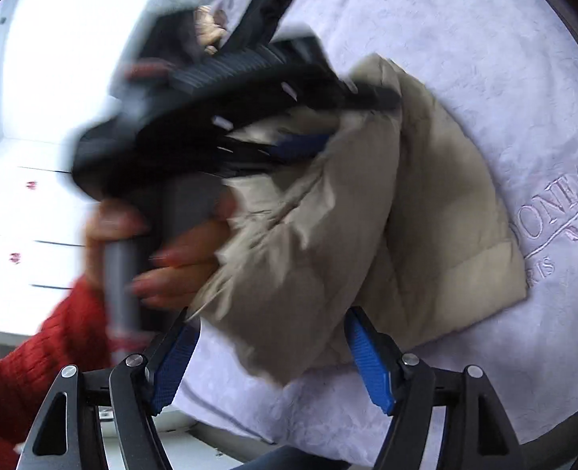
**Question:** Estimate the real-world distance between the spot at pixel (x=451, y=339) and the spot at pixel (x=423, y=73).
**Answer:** I'd say 26.5cm.

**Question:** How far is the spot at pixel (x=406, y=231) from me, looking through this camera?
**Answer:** Roughly 17.7cm.

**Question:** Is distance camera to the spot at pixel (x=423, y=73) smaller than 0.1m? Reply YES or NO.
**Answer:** NO.

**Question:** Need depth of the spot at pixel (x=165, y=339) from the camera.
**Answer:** About 8.8cm.

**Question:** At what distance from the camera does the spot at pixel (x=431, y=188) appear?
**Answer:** It's about 16.8cm away.

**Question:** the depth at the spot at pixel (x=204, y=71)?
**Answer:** The depth is 6.7cm.

